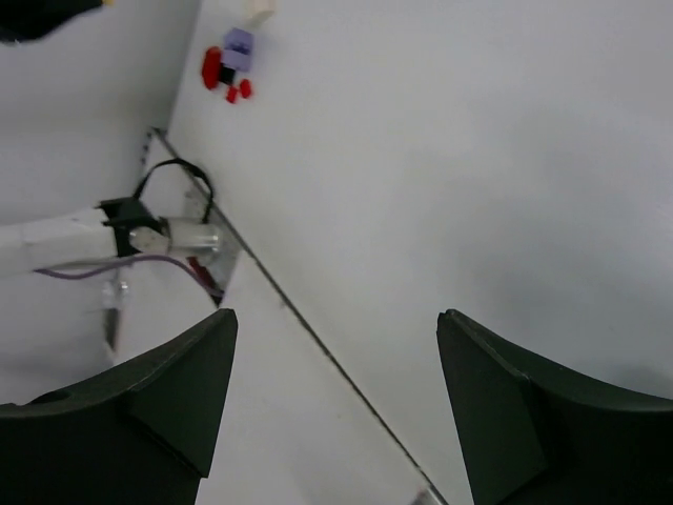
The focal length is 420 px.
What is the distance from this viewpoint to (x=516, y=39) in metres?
0.35

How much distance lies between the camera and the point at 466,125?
38.1cm

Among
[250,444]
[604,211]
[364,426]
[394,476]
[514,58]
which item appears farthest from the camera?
[250,444]

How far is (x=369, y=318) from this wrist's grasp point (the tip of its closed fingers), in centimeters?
32.5

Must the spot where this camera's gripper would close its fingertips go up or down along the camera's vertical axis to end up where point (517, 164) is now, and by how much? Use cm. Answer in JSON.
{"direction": "up", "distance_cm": 10.1}

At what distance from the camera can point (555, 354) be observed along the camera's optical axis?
0.33 metres

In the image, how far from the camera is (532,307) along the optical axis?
34.5 centimetres

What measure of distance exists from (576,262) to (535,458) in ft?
0.94

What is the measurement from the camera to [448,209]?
1.302 feet

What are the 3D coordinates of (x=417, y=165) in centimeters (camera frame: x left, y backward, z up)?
(-7.5, -41.9, 9.3)

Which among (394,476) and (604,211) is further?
(394,476)

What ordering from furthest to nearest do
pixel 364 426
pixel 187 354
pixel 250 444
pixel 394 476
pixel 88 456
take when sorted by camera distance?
pixel 250 444 → pixel 364 426 → pixel 394 476 → pixel 187 354 → pixel 88 456

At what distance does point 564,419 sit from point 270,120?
58.2 cm

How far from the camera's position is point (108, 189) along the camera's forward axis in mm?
917

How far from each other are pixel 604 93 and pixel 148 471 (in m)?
0.36

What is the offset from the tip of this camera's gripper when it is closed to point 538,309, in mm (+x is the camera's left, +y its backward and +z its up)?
(-164, -192, -22)

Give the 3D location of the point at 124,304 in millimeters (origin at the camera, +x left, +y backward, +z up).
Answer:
(533, -997, -113)

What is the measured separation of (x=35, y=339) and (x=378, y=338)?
1034 millimetres

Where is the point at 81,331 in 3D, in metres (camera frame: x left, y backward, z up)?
(0.723, -1.128, -0.204)

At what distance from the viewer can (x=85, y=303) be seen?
3.528ft

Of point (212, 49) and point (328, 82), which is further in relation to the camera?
point (212, 49)

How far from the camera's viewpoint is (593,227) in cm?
31.2

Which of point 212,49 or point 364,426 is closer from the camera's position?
point 364,426

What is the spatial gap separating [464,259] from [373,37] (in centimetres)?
26.5

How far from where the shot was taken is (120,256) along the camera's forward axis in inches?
22.98

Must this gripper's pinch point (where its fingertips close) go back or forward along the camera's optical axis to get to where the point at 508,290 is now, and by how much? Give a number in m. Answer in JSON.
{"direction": "forward", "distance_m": 0.210}

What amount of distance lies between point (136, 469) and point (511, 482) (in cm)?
7.6
